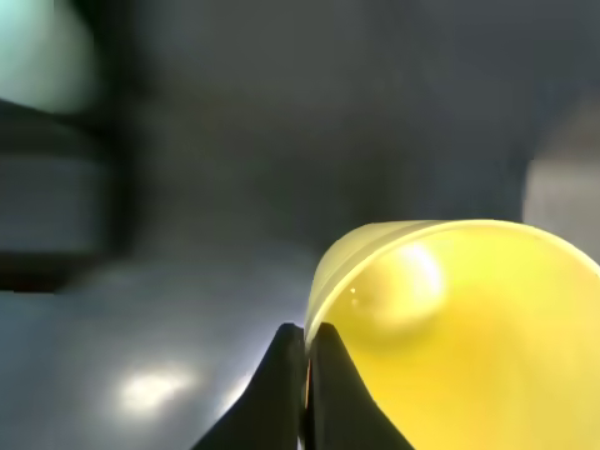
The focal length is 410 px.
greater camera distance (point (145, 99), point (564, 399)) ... point (145, 99)
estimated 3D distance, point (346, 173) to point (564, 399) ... 7.2 inches
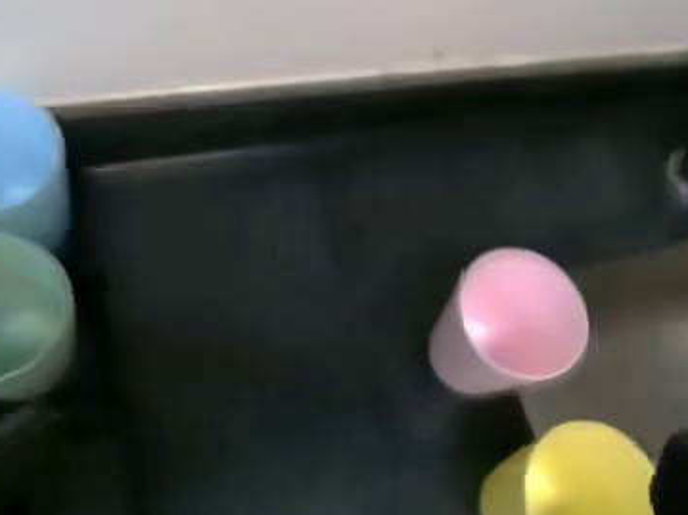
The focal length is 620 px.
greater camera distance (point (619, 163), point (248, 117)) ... point (619, 163)
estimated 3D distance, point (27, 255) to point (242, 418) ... 6.0 inches
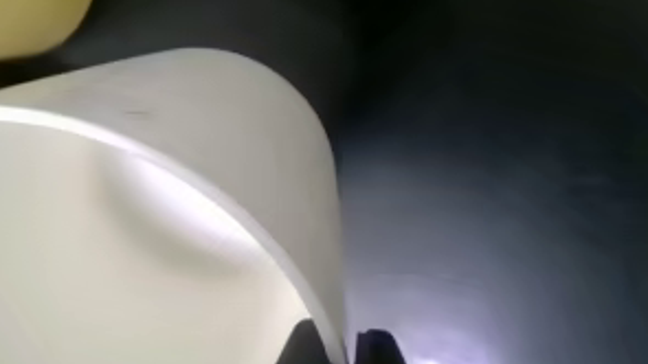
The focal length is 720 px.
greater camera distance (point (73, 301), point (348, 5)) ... point (348, 5)
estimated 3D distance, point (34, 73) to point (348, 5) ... 4.4 inches
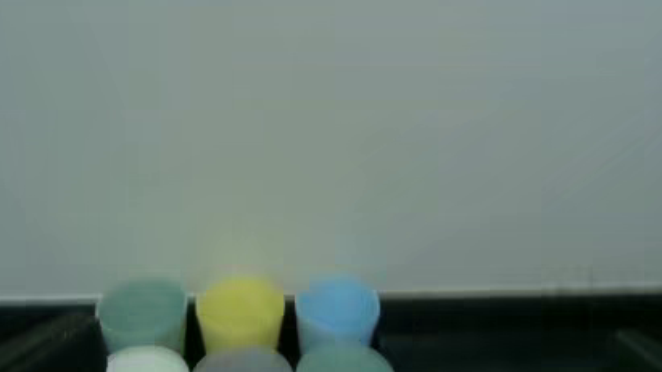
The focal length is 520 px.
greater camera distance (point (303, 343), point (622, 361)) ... point (303, 343)
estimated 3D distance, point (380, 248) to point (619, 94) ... 10.2 inches
